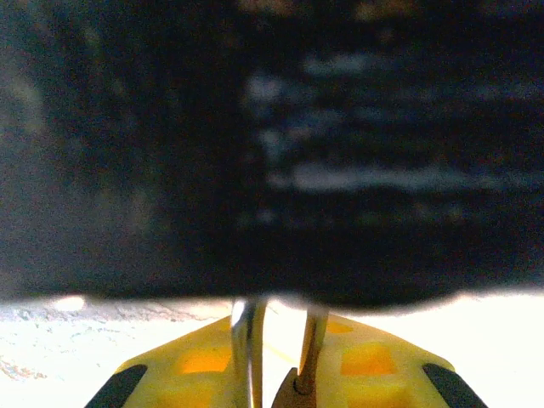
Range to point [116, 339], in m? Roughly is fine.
~0.11 m
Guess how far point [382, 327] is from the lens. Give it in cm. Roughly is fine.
~11 cm
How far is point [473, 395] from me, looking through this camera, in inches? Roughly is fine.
~2 in
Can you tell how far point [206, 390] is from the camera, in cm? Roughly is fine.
~6 cm
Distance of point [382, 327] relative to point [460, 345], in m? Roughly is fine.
~0.03 m
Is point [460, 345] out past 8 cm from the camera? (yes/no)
yes
